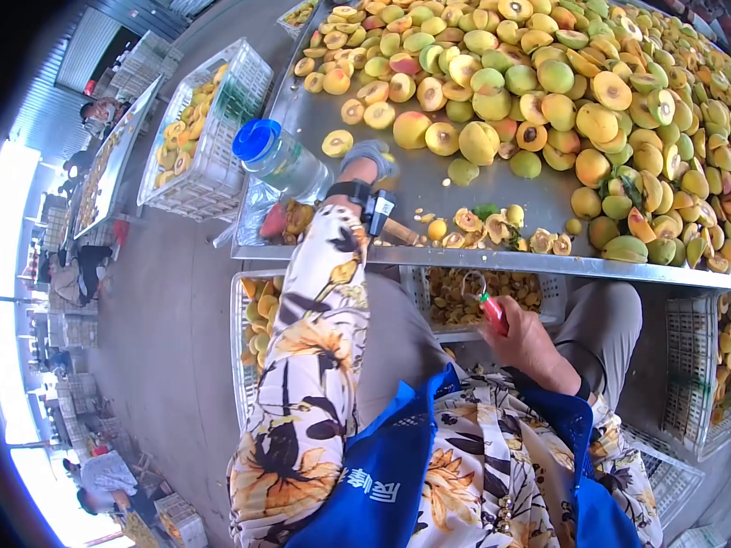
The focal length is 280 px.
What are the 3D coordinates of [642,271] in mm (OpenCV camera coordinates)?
(412, -8, 266)

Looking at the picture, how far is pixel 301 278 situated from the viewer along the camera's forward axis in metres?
0.28

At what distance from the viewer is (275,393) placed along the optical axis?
0.20 metres

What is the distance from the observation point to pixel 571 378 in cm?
24.9

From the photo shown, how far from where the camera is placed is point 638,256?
9.89 inches

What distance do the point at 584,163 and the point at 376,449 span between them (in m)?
0.47

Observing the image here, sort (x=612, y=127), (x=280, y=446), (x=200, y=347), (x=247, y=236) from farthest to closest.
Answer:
(x=200, y=347)
(x=247, y=236)
(x=612, y=127)
(x=280, y=446)

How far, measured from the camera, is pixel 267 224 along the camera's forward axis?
0.51 m

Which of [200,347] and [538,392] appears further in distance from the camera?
[200,347]

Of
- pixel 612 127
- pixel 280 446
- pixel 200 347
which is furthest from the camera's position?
pixel 200 347

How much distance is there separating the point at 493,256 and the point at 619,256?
202 mm

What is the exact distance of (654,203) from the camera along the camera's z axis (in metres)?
0.25

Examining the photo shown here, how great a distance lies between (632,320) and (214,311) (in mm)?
1448

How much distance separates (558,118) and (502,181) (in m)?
0.15

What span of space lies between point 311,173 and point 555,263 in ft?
1.48

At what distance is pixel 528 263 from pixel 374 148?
0.29 meters

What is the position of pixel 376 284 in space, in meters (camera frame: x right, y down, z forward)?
(0.015, 0.016, 0.410)

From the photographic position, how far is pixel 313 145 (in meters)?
0.62

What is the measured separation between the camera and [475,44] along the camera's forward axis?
14.26 inches

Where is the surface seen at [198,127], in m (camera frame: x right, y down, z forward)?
(-0.437, -0.368, 0.546)

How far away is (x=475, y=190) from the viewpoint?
43.2cm

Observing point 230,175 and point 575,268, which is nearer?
point 575,268

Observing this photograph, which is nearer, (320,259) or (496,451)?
(496,451)
